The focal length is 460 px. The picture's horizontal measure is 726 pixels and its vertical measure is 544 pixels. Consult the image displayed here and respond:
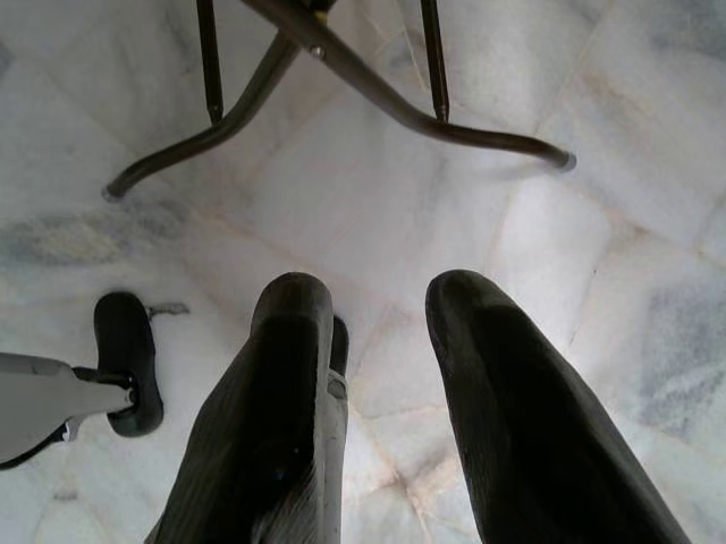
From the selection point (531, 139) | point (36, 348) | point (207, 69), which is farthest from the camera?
point (36, 348)

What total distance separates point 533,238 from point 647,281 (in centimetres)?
17.3

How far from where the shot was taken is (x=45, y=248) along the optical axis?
2.117 ft

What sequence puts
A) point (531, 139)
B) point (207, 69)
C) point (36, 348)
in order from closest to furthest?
point (207, 69), point (531, 139), point (36, 348)

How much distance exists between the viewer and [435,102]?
20.88 inches

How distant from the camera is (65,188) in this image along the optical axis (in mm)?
646

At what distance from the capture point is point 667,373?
2.126ft

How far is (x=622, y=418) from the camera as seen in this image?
64.9 centimetres

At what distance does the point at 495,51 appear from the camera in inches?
25.72

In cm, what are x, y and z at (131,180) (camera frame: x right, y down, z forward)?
(-29.1, -10.8, 57.7)

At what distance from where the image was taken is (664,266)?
2.126 ft

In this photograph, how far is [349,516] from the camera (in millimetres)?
638

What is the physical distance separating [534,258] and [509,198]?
0.301 feet

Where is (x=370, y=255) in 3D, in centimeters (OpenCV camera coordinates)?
(1.1, -1.6, 64.6)

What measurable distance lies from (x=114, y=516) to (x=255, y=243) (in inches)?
16.74

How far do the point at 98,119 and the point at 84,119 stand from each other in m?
0.019

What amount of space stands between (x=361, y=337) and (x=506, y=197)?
0.283 meters

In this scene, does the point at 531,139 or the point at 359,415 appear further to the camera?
the point at 359,415

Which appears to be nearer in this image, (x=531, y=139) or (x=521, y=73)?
(x=531, y=139)

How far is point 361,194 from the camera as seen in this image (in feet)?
2.124

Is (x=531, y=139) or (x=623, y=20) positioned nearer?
(x=531, y=139)

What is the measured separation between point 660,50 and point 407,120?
452 millimetres

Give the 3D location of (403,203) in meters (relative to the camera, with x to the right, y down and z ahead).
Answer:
(0.057, -0.089, 0.648)
